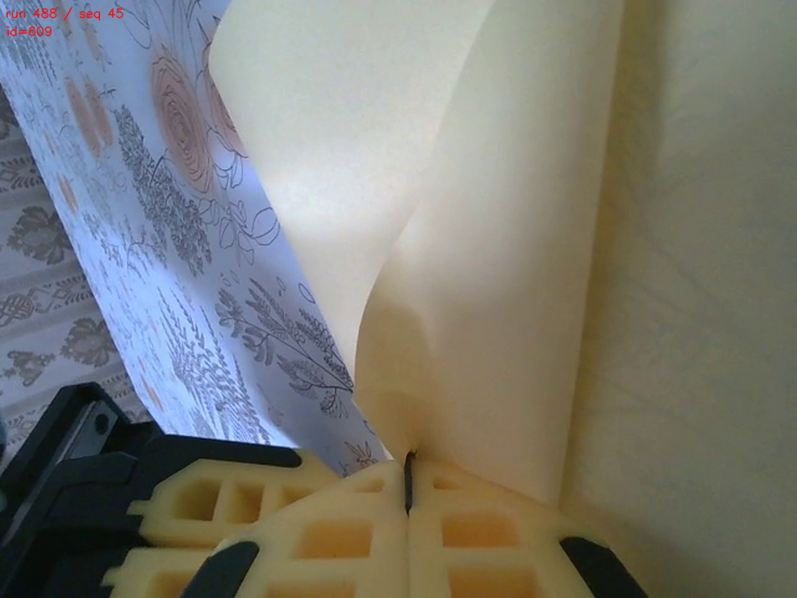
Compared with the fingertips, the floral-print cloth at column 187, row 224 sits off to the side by 7.8 cm left.
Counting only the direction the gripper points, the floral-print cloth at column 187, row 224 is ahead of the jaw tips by 10.1 cm.
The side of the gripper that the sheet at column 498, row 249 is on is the right.
